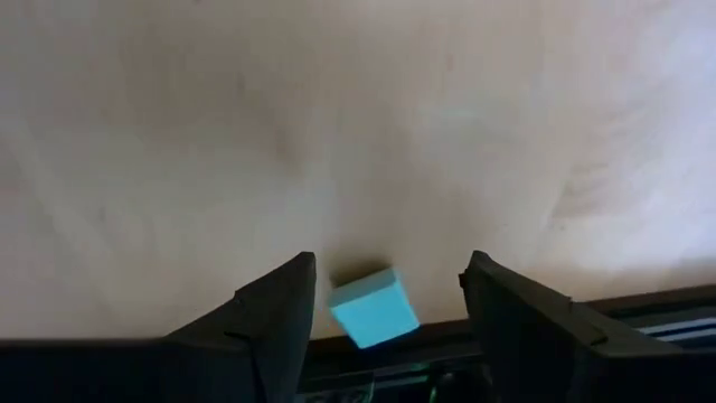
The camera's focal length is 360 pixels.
Hey, how wide's the cyan block at [369, 303]?
3.1 centimeters.
How far into the scene is the cyan block at [369, 303], counting from the camera?
15.2 centimeters.
